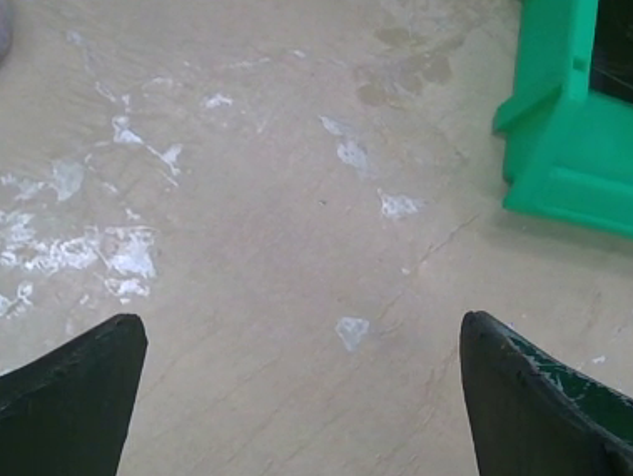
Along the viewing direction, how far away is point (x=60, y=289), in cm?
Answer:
29.7 cm
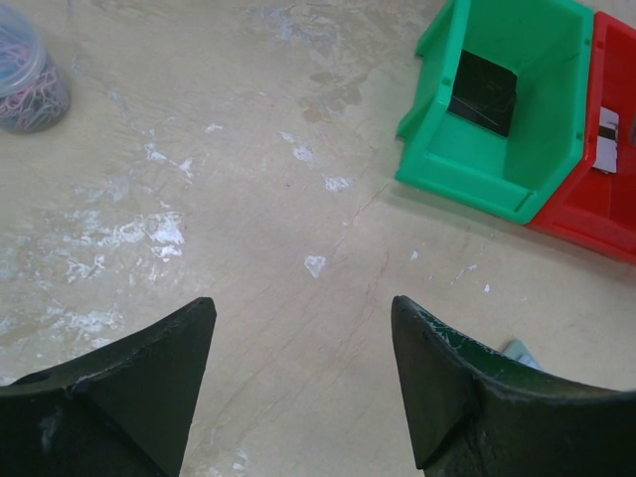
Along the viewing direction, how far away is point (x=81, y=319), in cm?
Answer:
25.5 cm
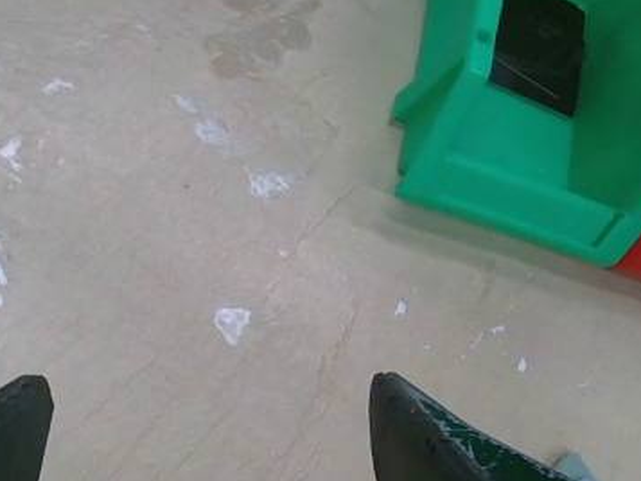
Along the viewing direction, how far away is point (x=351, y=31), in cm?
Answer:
37.5 cm
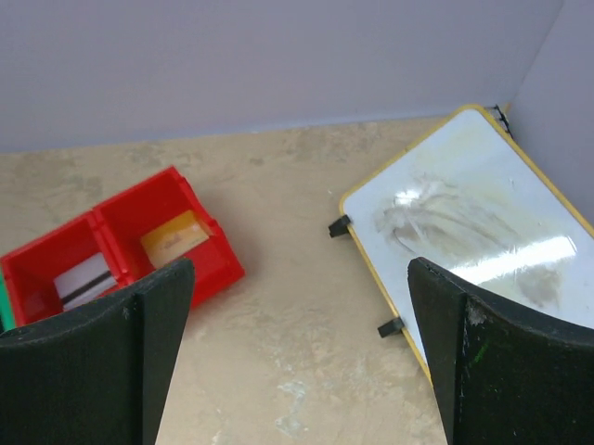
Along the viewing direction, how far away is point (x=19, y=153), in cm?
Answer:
65.2 cm
